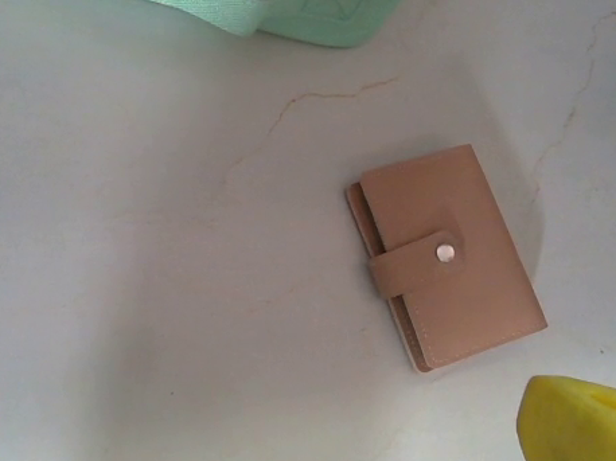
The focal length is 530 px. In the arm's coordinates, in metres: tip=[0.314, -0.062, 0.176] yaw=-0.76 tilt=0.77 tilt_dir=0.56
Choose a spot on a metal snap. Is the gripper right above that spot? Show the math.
Metal snap: pixel (445, 257)
Going straight down, the gripper lands at: (171, 384)
Error right in the picture ≈ 0.131 m
Error up in the picture ≈ 0.058 m
Picture right, in the arm's axes = (cos(yaw), sin(yaw)) = (cos(-0.76), sin(-0.76)) = (0.725, -0.689)
Picture up, in the arm's axes = (-sin(yaw), cos(yaw)) = (0.689, 0.725)
Move = error right × picture right + error up × picture up = 0.131 × (0.725, -0.689) + 0.058 × (0.689, 0.725) = (0.135, -0.048) m
New position = tip + move = (0.314, -0.062) + (0.135, -0.048) = (0.449, -0.110) m
Distance to move = √(0.135² + (-0.048)²) = 0.143 m
Lined up (within 0.02 m)? 0.143 ≥ 0.02, so no
